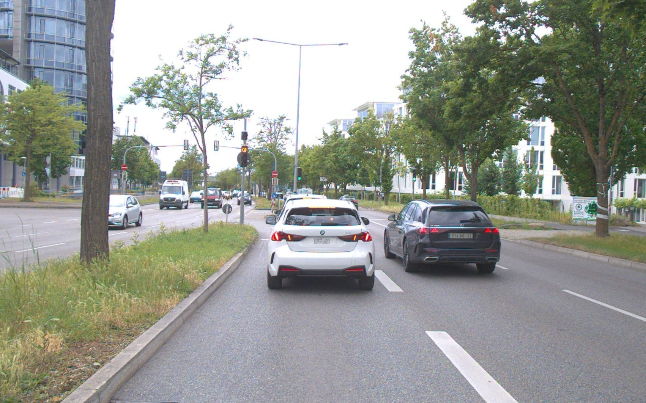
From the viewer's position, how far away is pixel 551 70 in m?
21.6

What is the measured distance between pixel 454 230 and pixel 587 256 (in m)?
6.97

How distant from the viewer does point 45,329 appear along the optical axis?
5.76m

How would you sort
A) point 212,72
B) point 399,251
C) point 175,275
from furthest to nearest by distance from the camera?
1. point 212,72
2. point 399,251
3. point 175,275

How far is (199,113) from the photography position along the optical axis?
1711 centimetres

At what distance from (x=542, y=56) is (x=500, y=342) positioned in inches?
573

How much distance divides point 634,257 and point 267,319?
10.6 m

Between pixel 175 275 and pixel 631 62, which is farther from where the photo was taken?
pixel 631 62

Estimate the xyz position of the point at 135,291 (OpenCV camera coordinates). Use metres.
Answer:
(-2.46, 1.12, 8.04)

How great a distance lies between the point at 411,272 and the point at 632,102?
11117 millimetres

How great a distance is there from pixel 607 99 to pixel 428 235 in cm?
1224

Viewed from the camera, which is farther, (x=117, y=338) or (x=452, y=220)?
(x=452, y=220)

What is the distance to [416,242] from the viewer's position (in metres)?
12.1

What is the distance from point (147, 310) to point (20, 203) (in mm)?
50709

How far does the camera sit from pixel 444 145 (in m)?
41.5

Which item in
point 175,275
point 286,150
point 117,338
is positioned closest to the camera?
point 117,338

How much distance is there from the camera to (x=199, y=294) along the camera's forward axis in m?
8.64

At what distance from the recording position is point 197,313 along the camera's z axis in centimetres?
803

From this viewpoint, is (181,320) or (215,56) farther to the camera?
(215,56)

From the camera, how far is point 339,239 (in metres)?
9.76

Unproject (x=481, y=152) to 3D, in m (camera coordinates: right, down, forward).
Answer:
(9.34, -2.75, 36.19)

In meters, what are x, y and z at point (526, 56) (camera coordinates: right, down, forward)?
(6.97, -4.74, 20.92)

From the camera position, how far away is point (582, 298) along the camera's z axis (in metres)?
9.63
